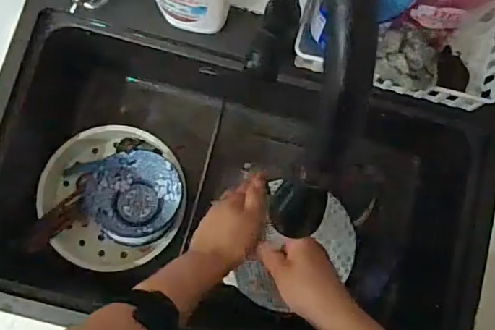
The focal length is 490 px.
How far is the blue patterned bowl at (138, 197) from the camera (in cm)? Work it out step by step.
Edges: (82, 196), (184, 196)
Actual size ≈ 14.8 cm
Size in pixels = 184 - 82 = 102 px
Depth = focal length · actual size / size in pixels = 490 · 14.8 / 102 = 71.1 cm
